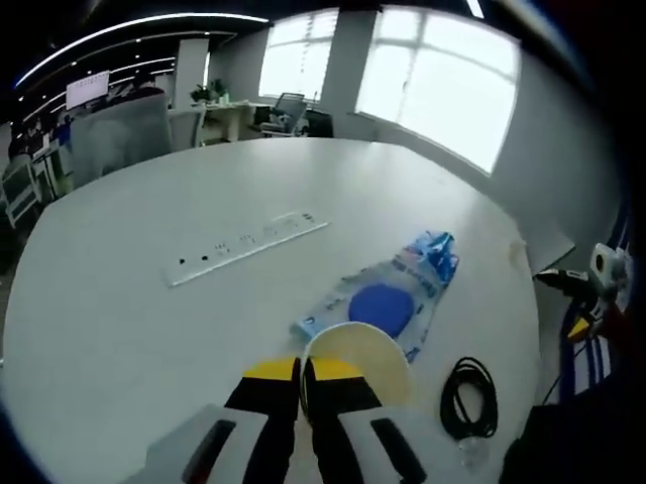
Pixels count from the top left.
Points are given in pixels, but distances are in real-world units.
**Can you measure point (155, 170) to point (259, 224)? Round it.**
around 46 cm

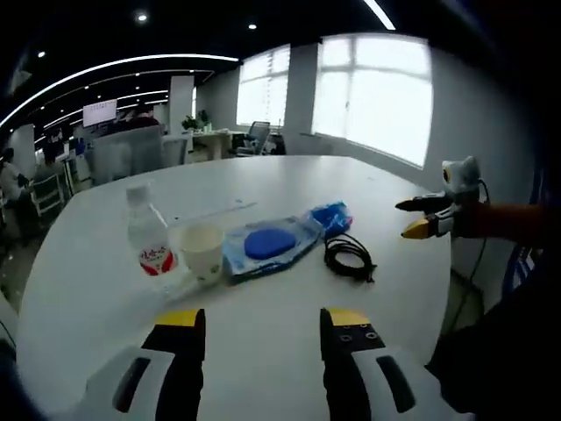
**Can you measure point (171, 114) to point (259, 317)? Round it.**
around 567 cm

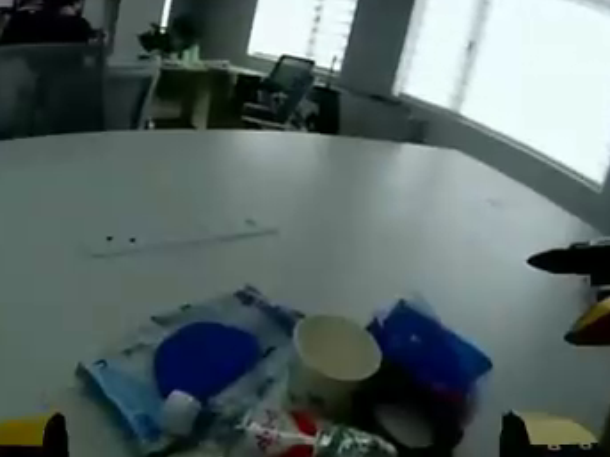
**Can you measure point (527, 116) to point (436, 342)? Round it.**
around 216 cm

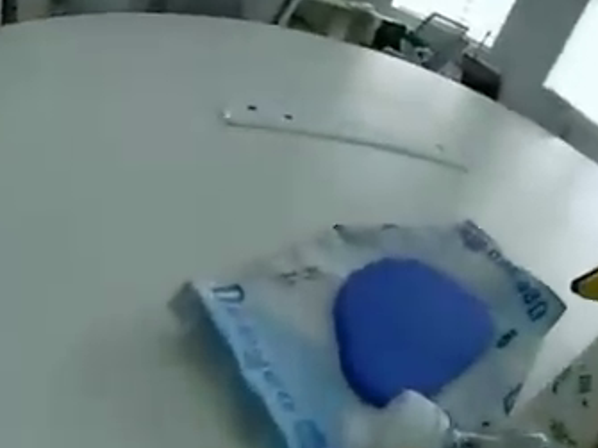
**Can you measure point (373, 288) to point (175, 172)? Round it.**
around 15 cm

